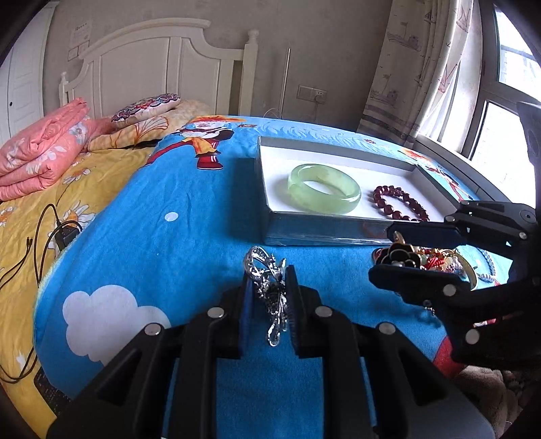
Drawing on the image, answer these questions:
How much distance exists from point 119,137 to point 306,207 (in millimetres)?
938

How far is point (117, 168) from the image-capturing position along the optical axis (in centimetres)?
55.5

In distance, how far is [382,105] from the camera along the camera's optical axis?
80.9 centimetres

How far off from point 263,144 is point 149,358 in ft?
0.866

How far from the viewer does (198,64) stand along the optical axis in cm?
87.6

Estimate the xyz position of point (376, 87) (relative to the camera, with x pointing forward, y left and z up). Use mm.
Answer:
(798, -546, 692)

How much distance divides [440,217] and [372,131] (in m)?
0.847

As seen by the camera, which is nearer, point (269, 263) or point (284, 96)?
point (269, 263)

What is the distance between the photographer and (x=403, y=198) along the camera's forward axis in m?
0.242

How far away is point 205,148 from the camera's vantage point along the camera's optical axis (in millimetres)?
299

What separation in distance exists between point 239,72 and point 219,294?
3.977ft

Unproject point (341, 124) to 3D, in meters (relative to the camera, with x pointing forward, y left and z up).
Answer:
(1.179, -0.457, 0.627)

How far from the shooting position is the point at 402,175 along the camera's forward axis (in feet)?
1.043

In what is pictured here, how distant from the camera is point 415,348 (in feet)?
0.170

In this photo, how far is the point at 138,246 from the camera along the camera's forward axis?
140mm

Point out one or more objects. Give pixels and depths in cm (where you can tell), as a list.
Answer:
- green jade bangle (323, 192)
- silver ornament (267, 287): 11.4 cm
- open white-lined box (271, 189)
- dark red bead bracelet (402, 203)

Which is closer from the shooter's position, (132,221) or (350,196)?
(132,221)

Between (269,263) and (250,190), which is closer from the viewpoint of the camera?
(269,263)
